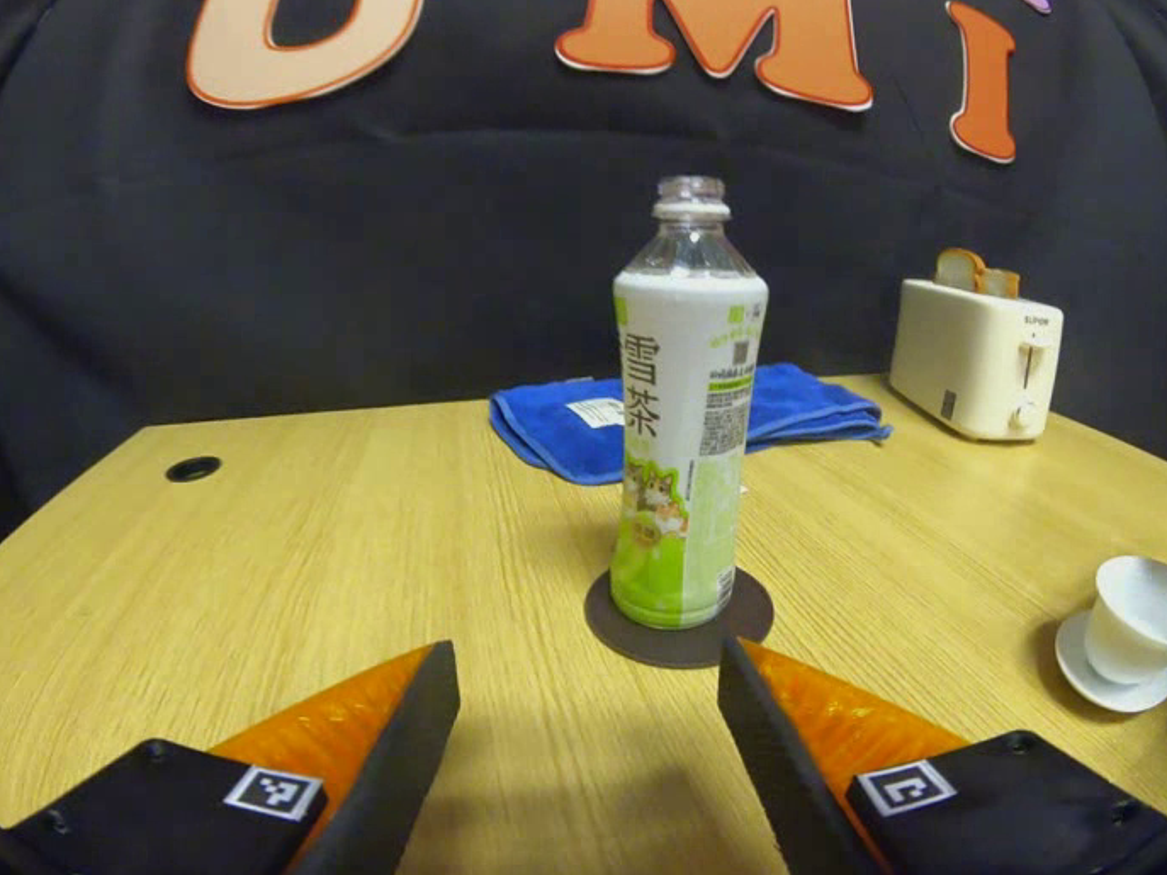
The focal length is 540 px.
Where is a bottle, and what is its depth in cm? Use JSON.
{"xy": [690, 294], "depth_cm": 18.3}
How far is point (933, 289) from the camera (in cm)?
54.4
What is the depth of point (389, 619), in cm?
25.9
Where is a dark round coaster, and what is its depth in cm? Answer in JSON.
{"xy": [668, 648], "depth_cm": 24.1}
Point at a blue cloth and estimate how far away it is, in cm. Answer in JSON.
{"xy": [804, 410], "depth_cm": 50.8}
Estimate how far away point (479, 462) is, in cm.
46.8
